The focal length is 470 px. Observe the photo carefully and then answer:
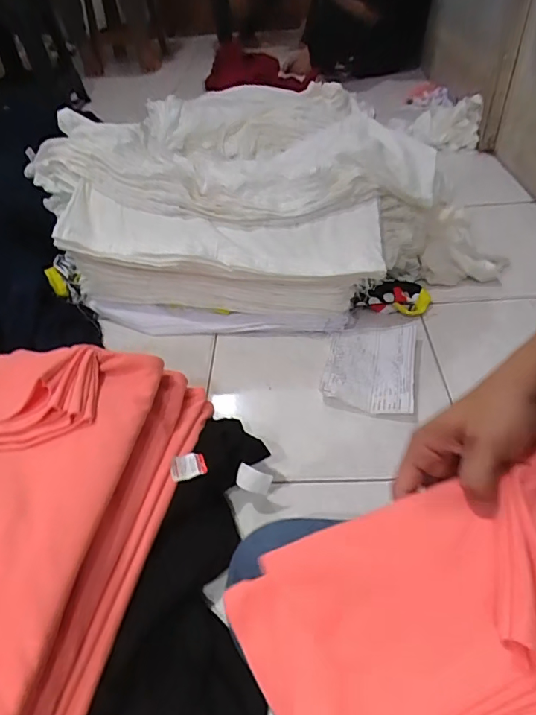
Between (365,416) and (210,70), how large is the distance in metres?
1.70

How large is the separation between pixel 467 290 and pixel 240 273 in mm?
478

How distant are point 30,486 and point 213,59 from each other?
1.86 meters

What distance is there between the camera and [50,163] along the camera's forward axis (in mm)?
864

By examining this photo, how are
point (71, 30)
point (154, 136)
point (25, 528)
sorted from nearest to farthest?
point (25, 528) → point (154, 136) → point (71, 30)

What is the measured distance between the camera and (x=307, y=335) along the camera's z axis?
34.50 inches

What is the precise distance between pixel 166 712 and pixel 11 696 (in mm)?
151

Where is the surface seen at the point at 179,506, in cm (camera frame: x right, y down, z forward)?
(-11.0, 18.6, 58.2)

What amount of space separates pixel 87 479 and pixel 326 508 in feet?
1.01

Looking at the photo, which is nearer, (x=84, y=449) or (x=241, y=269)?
(x=84, y=449)

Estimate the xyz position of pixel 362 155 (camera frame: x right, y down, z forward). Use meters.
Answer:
(0.175, -0.372, 0.858)

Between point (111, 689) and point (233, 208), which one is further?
point (233, 208)

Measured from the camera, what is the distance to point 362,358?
2.697 feet

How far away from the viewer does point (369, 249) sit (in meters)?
0.78

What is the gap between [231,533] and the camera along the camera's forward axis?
594 millimetres

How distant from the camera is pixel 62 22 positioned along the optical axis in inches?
76.68

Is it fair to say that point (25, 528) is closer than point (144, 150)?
Yes

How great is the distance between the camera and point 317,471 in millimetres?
671

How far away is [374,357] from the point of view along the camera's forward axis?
820mm

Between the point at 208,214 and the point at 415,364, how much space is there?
0.44 metres

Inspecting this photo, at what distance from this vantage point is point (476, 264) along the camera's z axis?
98.1cm

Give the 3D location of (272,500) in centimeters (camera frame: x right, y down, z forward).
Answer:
(0.6, 19.7, 64.3)

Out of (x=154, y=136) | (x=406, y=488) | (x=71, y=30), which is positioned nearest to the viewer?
(x=406, y=488)
